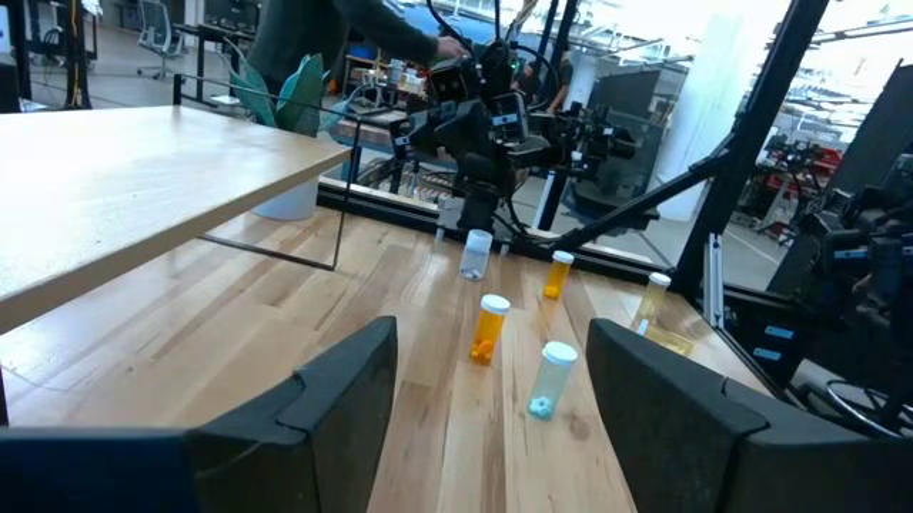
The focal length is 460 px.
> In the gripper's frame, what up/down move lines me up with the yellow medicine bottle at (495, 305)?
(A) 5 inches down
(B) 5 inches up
(A)
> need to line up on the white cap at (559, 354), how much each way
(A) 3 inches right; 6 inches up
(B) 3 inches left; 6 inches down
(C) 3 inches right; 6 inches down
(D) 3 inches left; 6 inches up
(C)
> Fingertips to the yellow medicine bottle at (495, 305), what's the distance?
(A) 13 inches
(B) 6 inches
(A)
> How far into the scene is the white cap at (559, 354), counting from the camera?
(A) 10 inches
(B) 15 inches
(B)
